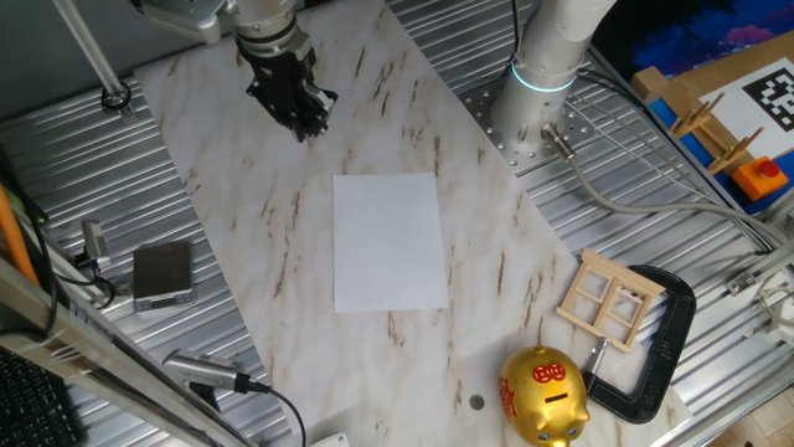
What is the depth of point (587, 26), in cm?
94.5
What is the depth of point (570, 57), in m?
1.005
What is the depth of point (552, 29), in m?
0.954
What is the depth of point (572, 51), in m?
0.992
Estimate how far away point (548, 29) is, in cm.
96.0
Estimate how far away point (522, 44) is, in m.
1.035
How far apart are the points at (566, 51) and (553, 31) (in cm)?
5.0
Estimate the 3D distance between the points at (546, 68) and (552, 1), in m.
0.143
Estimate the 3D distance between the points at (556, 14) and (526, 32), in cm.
9.8
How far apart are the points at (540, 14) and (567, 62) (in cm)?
10.5
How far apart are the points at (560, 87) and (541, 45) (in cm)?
11.2
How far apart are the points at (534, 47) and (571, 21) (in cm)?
9.8
